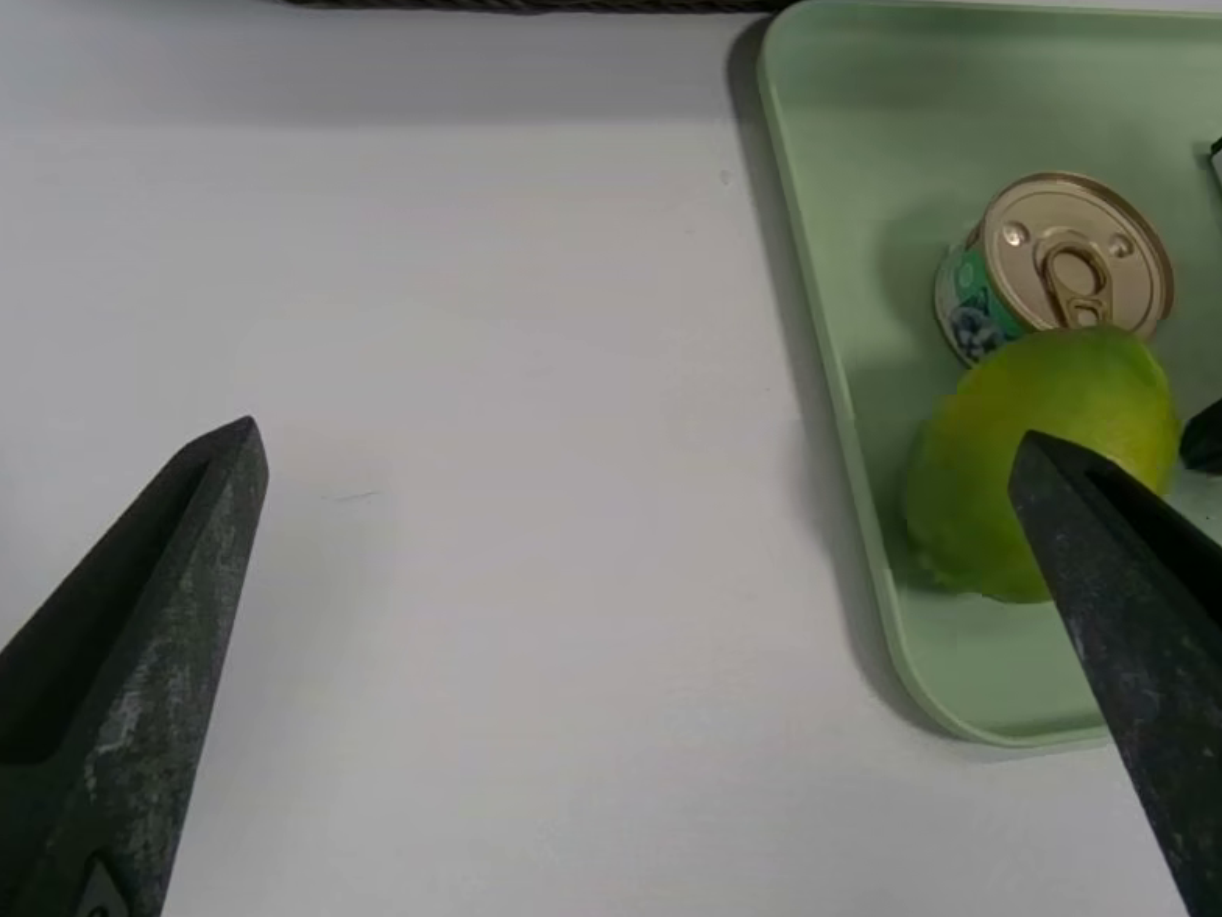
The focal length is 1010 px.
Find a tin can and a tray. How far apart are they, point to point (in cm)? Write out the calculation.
Tin can: at (1060, 265), depth ≈ 31.3 cm
Tray: at (935, 102), depth ≈ 37.2 cm
Difference in the image plane ≈ 7.6 cm
Depth difference = 37.2 - 31.3 = 5.9 cm
Straight-line distance = √(difference in the image plane² + depth difference²) = √(7.6² + 5.9²) = 9.6 cm
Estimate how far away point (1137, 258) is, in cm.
31.8
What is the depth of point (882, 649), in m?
0.297
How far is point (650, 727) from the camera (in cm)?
27.7
